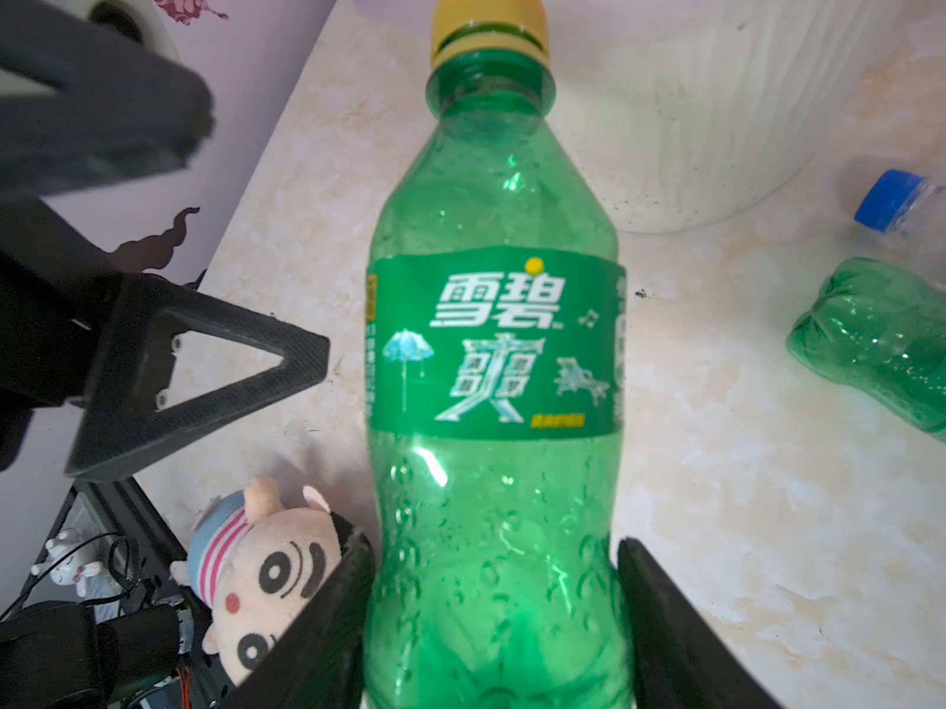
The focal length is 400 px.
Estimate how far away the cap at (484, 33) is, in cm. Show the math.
Real size ≈ 2.7 cm
Edge pixels: (432, 33), (548, 33)
Size in pixels = 548 − 432 = 116 px
Distance from the camera = focal length × real size ÷ size in pixels = 400 × 2.7 ÷ 116 = 9.3 cm
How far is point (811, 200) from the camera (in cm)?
26.5
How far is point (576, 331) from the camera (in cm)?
7.2
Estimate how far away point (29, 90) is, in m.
0.055
